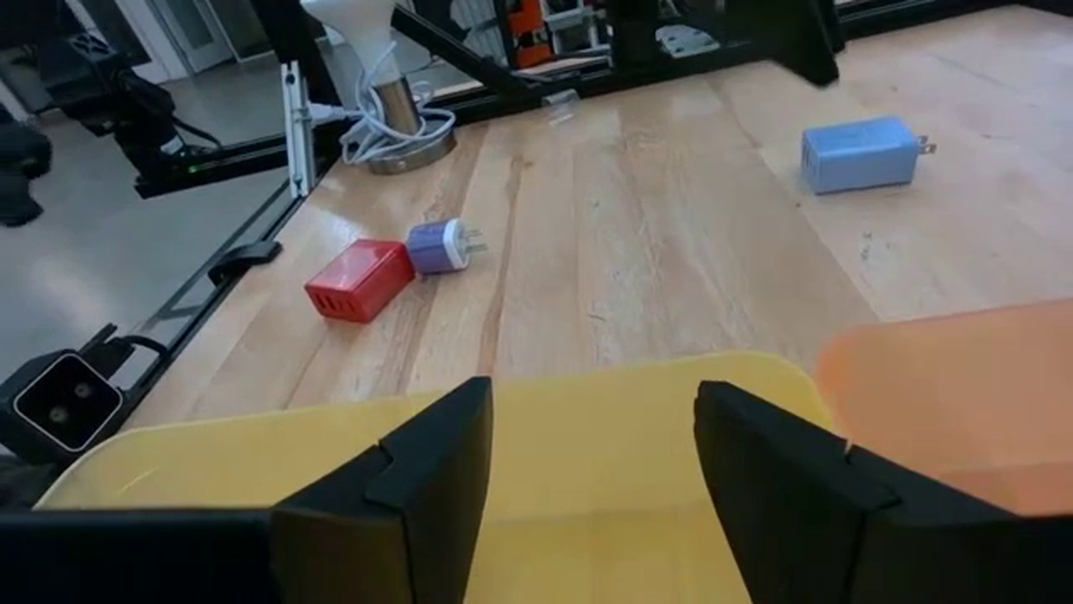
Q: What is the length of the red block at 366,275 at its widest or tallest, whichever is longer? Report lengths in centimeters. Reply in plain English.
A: That's around 6.8 cm.
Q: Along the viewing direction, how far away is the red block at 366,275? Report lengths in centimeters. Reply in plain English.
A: I'd say 33.8 cm.
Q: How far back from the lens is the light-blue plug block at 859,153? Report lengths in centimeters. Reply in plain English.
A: Looks like 32.3 cm.
